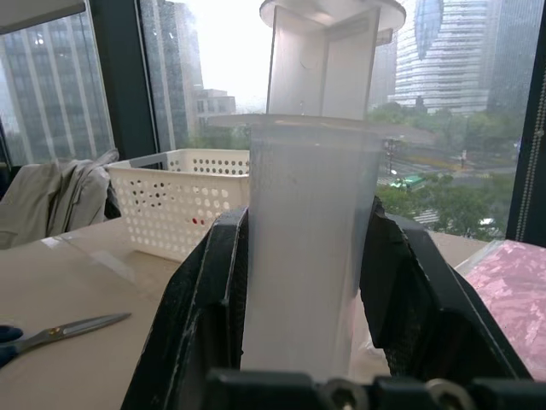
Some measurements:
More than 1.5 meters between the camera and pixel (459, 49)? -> No
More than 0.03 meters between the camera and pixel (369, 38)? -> Yes
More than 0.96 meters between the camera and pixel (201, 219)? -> No
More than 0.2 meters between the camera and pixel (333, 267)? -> No
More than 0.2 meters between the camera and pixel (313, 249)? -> No
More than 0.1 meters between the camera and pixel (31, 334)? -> Yes
